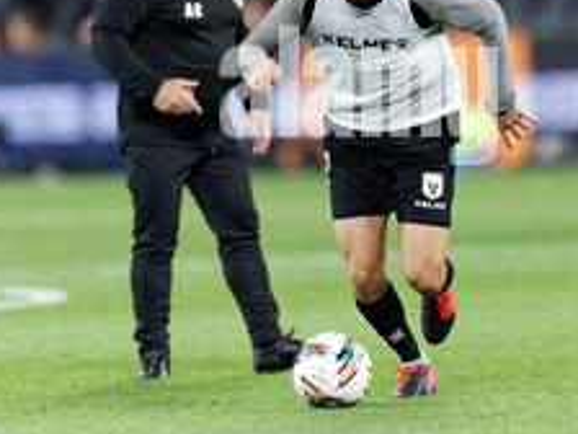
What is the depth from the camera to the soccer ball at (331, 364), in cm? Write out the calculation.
Edges: (292, 369), (372, 369)
Actual size across the view ≈ 30.7 cm
Apparent size = 372 − 292 = 80 px
Focal length ≈ 3070 px
Depth = focal length × actual size / apparent size = 3070 × 30.7 / 80 = 1178.1 cm
